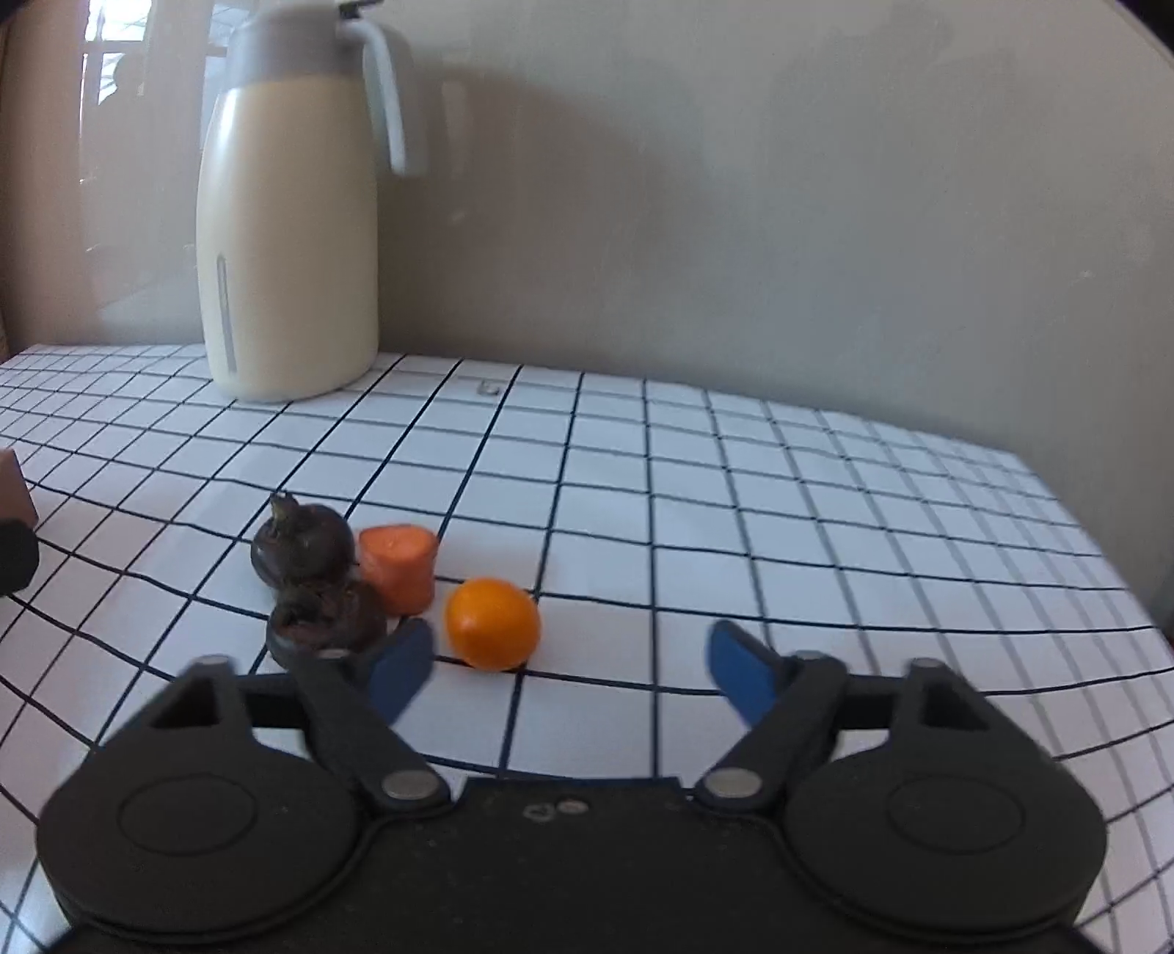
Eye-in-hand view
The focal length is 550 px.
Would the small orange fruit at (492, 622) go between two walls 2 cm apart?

no

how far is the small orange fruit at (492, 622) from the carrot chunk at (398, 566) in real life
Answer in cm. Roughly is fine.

4 cm

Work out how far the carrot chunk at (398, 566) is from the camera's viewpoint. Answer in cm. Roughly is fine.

19 cm

